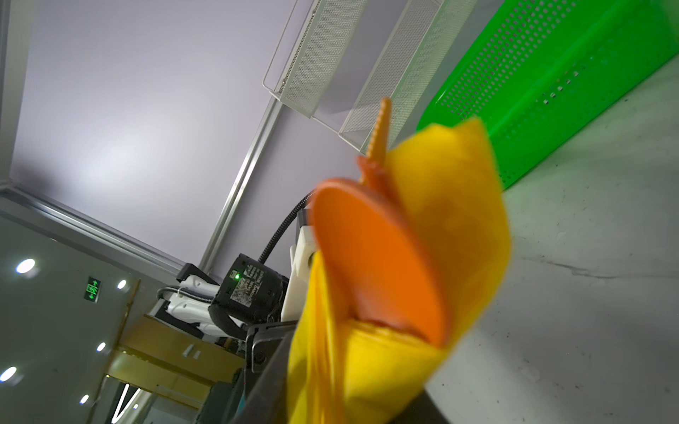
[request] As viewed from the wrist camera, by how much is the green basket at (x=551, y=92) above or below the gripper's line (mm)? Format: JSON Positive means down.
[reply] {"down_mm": -76}
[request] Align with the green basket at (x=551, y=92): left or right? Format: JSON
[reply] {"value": "right"}
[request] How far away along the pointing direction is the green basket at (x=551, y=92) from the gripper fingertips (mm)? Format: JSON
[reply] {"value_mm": 197}
